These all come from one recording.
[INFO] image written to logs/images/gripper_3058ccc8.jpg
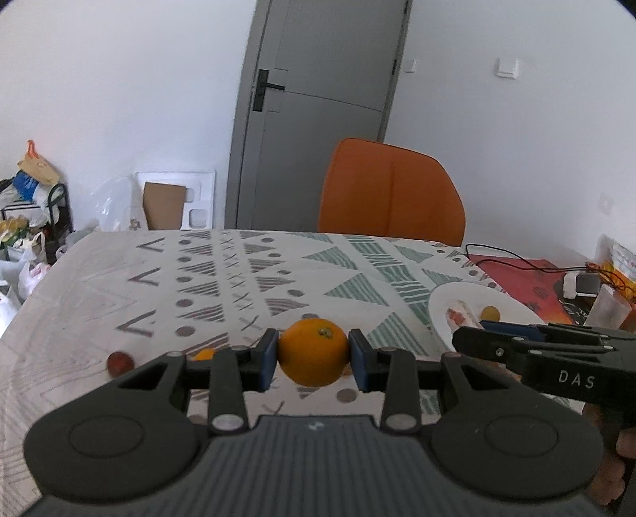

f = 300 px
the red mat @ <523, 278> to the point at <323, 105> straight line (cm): 135.5
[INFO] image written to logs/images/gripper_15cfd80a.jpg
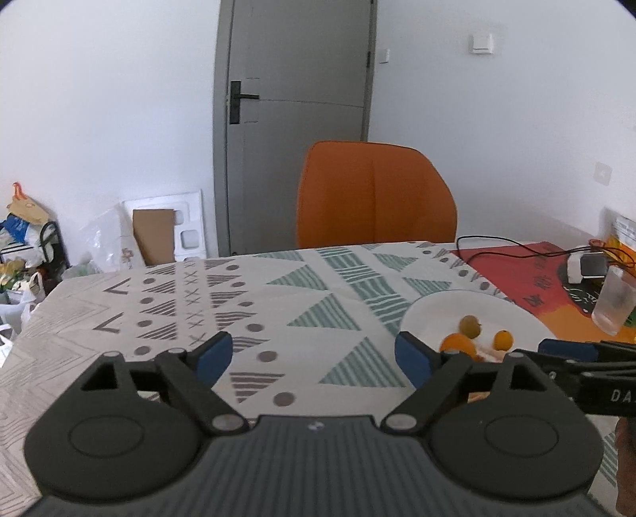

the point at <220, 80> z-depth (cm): 121.4
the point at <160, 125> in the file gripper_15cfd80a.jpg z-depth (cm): 122.8
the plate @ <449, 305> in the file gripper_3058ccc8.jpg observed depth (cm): 33.1
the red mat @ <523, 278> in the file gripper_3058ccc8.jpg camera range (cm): 53.8
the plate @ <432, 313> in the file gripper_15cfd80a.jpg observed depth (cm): 30.6
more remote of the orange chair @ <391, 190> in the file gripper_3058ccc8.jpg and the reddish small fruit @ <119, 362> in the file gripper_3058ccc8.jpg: orange chair
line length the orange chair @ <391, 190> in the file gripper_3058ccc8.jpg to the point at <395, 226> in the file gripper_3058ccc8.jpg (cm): 10.4
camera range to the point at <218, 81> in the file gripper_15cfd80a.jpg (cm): 121.4
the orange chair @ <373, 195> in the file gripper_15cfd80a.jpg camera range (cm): 76.1
